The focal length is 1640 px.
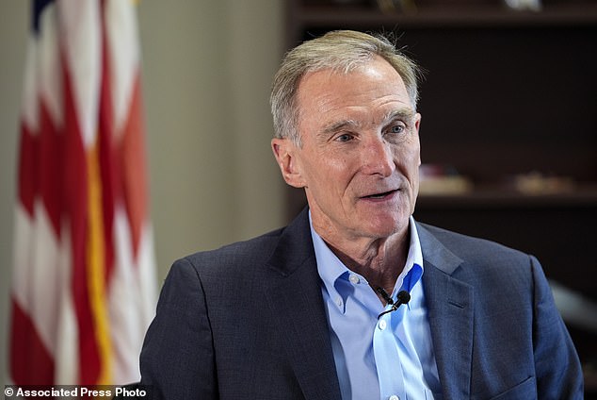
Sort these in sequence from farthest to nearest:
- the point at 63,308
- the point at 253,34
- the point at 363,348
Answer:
the point at 253,34
the point at 63,308
the point at 363,348

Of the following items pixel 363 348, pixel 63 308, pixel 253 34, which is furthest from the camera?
pixel 253 34

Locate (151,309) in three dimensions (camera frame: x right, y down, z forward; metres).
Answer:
(-0.48, 0.36, 5.34)

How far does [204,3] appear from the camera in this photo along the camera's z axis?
20.0 ft

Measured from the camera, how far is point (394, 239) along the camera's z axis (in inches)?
130

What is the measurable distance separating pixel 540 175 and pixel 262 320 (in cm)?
319

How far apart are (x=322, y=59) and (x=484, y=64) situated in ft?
10.5

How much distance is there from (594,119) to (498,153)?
39cm

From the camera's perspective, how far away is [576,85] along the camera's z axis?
20.5 ft

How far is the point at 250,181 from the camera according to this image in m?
6.21

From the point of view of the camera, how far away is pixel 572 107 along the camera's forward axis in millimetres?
6242

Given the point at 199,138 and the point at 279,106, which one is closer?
the point at 279,106

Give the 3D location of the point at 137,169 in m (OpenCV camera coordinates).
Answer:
(-0.53, -0.10, 5.34)

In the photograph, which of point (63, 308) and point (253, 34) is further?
point (253, 34)

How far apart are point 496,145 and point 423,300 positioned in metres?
3.01

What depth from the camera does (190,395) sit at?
10.1ft

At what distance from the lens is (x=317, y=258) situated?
3334 millimetres

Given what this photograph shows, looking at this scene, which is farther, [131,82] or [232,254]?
[131,82]

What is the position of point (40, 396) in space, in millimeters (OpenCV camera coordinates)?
(-845, 642, 5363)

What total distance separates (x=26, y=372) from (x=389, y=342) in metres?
2.43

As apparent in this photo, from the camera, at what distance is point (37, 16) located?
207 inches

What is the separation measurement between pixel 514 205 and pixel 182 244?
1277 millimetres

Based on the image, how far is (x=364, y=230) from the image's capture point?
307cm
